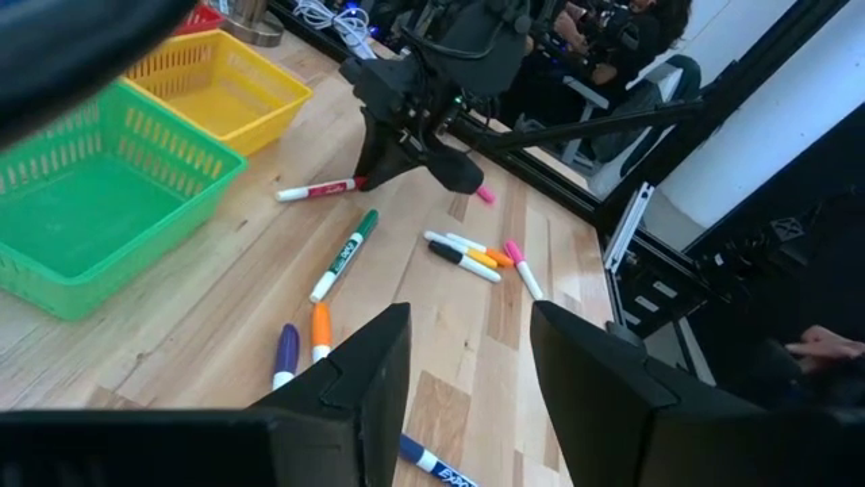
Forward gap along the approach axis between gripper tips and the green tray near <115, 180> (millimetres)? 220 mm
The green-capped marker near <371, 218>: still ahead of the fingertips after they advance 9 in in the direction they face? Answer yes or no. yes
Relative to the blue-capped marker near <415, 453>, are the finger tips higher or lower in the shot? higher
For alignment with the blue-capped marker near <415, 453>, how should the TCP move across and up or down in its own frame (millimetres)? left: 24 mm; down: 169 mm
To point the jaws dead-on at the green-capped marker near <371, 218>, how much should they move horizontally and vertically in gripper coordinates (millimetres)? left: 74 mm; down: 64 mm
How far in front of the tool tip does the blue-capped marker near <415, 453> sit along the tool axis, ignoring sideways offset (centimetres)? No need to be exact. 13 cm
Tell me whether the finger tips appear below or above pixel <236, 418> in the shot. above
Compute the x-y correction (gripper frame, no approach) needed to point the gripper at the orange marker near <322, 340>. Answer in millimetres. left: 90 mm; down: 111 mm
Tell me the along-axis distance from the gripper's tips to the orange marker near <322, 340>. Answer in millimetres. 170 mm
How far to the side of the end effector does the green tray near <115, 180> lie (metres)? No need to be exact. left: 0.25 m
